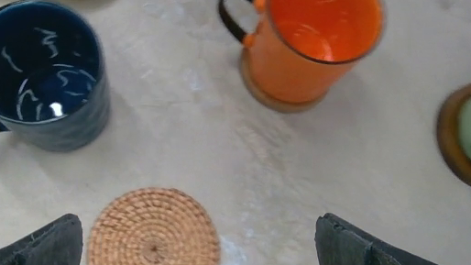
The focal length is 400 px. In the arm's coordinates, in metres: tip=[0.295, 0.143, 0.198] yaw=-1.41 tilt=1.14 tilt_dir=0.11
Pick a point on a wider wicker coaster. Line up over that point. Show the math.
Wider wicker coaster: pixel (153, 248)
Going straight down, the gripper lands at: (175, 253)
Error right in the image ≈ -0.018 m
Error up in the image ≈ 0.004 m
Image right, in the arm's axes = (cos(yaw), sin(yaw)) = (cos(-1.41), sin(-1.41)) = (0.160, -0.987)
Image up, in the arm's axes = (-sin(yaw), cos(yaw)) = (0.987, 0.160)
Move = error right · image right + error up · image up = -0.018 · (0.160, -0.987) + 0.004 · (0.987, 0.160) = (0.001, 0.018) m
New position = tip + move = (0.295, 0.143) + (0.001, 0.018) = (0.296, 0.161) m
Length of the move = √(0.001² + 0.018²) = 0.018 m
Lined up before the move (within 0.02 m)? 0.018 < 0.02, so yes
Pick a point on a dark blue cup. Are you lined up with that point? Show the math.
Dark blue cup: pixel (37, 82)
Going straight down, the gripper lands at: (175, 253)
Error right in the image ≈ -0.117 m
Error up in the image ≈ 0.136 m
Image right, in the arm's axes = (cos(yaw), sin(yaw)) = (cos(-1.41), sin(-1.41)) = (0.160, -0.987)
Image up, in the arm's axes = (-sin(yaw), cos(yaw)) = (0.987, 0.160)
Move = error right · image right + error up · image up = -0.117 · (0.160, -0.987) + 0.136 · (0.987, 0.160) = (0.116, 0.137) m
New position = tip + move = (0.295, 0.143) + (0.116, 0.137) = (0.411, 0.280) m
Length of the move = √(0.116² + 0.137²) = 0.180 m
Lined up (within 0.02 m)? 0.180 ≥ 0.02, so no
